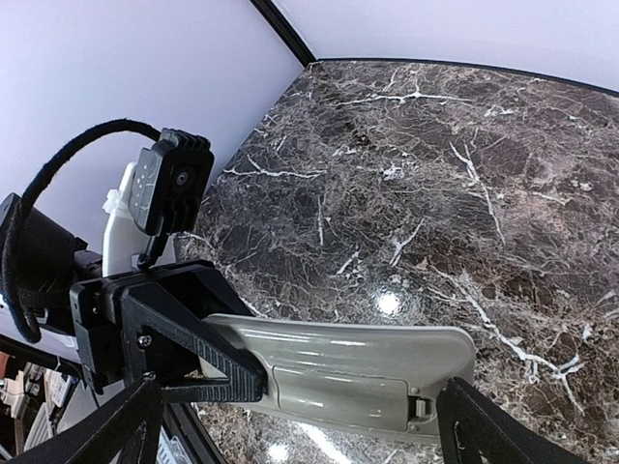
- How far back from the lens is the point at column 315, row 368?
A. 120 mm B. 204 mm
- A
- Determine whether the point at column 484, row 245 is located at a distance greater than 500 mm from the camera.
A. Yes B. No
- B
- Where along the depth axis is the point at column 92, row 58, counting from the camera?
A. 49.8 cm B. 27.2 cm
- A
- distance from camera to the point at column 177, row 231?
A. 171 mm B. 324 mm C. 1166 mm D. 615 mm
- A
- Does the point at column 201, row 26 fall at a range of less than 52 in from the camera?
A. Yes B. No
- A
